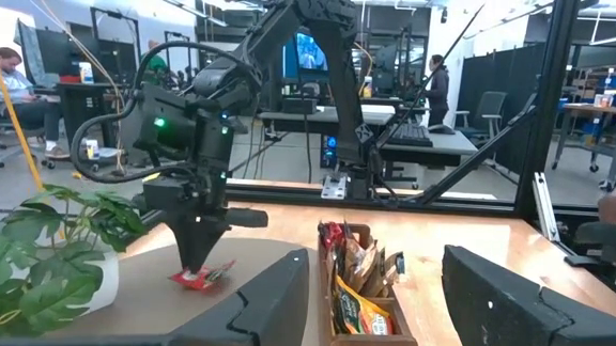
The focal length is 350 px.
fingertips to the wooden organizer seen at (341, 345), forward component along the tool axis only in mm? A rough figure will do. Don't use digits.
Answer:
One hundred twelve millimetres.
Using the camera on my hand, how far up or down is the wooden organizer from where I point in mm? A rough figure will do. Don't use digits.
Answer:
Down by one hundred forty-one millimetres.
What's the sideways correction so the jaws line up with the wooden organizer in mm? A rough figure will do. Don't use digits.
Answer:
Left by ten millimetres.
